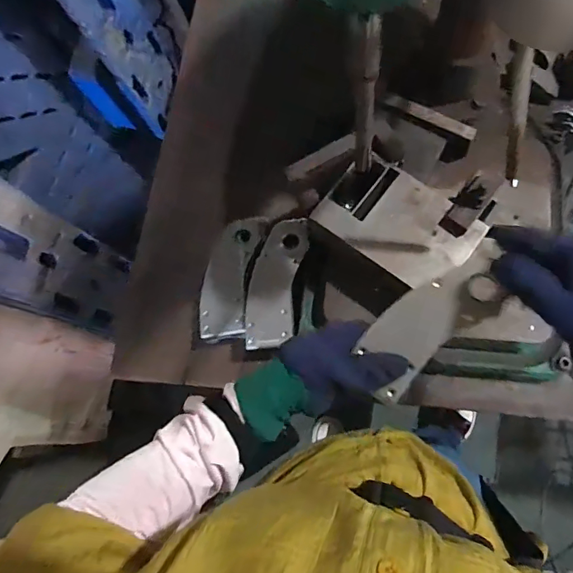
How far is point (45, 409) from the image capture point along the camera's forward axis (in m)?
1.08

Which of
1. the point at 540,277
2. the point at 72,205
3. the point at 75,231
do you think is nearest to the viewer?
the point at 540,277

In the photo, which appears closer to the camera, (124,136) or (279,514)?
(279,514)

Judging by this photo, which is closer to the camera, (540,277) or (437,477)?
(540,277)

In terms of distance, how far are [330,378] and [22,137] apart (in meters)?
0.72

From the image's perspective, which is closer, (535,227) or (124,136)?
(535,227)

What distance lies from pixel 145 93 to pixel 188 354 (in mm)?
537

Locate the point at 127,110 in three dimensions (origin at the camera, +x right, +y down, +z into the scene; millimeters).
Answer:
(-321, -375, 1019)

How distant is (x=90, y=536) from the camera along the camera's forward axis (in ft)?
1.12

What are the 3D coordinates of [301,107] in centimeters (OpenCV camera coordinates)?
(3.3, -30.7, 77.0)

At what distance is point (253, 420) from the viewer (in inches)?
16.59

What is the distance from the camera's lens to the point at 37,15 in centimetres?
81.3

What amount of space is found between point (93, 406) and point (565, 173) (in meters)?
1.23

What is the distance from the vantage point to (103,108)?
3.229 ft

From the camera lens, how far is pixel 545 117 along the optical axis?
65.9cm

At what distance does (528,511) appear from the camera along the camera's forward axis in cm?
125.2

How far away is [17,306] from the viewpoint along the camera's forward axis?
0.75 m

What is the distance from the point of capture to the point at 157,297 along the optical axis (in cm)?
69.7

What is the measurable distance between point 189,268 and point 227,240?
68 millimetres

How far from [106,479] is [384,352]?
255mm

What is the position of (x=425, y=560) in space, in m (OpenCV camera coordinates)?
(0.076, 0.147, 0.233)

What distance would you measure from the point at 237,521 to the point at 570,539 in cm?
133.1

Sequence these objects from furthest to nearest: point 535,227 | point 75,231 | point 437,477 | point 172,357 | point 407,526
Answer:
point 75,231
point 172,357
point 535,227
point 437,477
point 407,526
